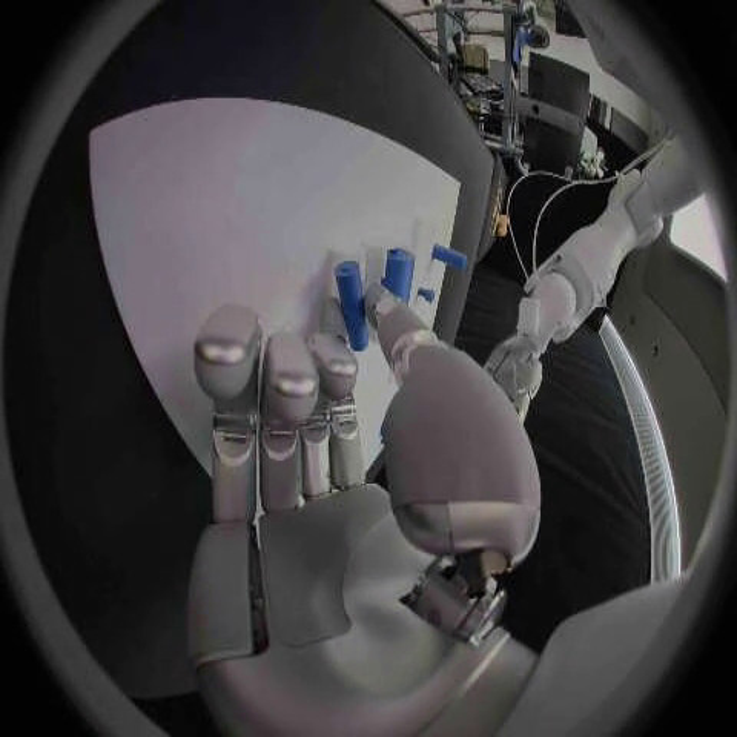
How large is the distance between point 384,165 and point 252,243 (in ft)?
0.371

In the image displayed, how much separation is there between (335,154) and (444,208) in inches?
7.98

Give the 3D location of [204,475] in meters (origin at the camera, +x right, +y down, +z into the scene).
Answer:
(-0.100, 0.055, 0.100)

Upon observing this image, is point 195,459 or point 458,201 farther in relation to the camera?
point 458,201

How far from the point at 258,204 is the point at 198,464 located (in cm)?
12.1

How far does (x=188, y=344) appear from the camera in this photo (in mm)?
73

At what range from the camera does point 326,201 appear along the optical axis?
0.106 meters

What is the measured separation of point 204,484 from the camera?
10.2cm

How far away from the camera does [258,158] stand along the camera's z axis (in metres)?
0.068

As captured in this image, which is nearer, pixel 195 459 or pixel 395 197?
pixel 195 459

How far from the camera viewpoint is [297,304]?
118 mm

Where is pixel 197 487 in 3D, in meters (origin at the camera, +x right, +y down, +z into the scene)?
(-0.107, 0.062, 0.098)

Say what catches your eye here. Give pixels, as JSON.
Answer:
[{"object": "blue peg", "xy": [350, 303]}]

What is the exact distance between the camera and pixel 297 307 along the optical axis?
0.392 ft

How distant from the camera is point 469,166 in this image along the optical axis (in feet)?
0.881

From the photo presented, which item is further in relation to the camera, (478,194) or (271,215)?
(478,194)

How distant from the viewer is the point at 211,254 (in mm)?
69

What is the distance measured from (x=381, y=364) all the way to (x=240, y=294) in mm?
177
